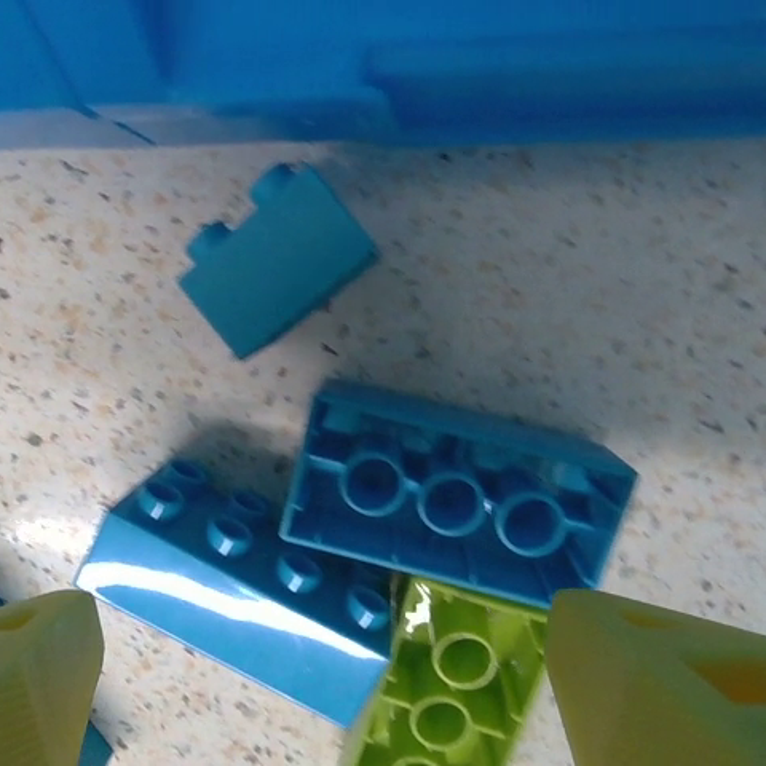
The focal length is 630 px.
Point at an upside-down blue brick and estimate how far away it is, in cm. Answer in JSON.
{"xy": [454, 495], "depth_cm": 12.8}
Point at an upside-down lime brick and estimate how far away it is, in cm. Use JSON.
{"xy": [446, 701], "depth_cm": 13.2}
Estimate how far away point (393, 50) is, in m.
0.08
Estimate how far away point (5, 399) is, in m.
0.15
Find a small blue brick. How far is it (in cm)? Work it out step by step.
Location: (278, 254)
Endpoints: (203, 315), (339, 201)
Span in the image = √((339 - 203)² + (315 - 201)²) = 177 px
True span ≈ 3.1 cm
Depth = focal length · true span / span in the image = 630 · 3.1 / 177 = 11.0 cm
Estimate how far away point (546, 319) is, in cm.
13.6
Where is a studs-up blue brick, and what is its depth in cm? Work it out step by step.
Location: (238, 584)
Endpoints: (110, 510), (388, 658)
Span in the image = √((388 - 110)² + (658 - 510)²) = 315 px
True span ≈ 6.2 cm
Depth = focal length · true span / span in the image = 630 · 6.2 / 315 = 12.4 cm
